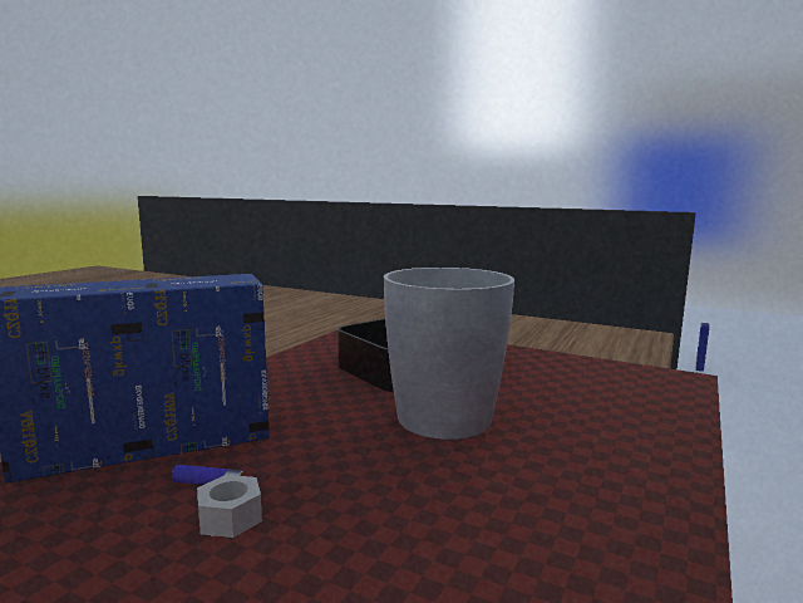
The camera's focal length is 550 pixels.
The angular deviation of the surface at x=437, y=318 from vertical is 4°.
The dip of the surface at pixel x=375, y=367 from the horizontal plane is 90°.
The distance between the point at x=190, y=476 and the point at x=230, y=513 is 6.4 centimeters.
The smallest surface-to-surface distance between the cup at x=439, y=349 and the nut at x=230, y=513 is 12.9 centimeters.
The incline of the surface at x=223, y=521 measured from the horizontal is 90°.
